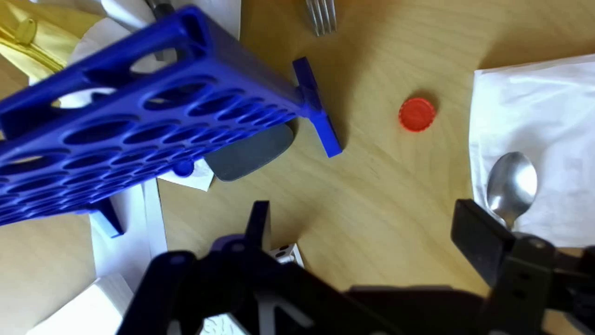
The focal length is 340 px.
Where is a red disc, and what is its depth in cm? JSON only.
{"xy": [416, 114], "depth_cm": 32.0}
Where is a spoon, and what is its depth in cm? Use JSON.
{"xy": [512, 183], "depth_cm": 29.5}
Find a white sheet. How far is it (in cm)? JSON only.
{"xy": [539, 111], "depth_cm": 29.5}
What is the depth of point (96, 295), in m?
0.360
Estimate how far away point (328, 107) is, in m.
0.342
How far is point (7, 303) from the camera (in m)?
0.433
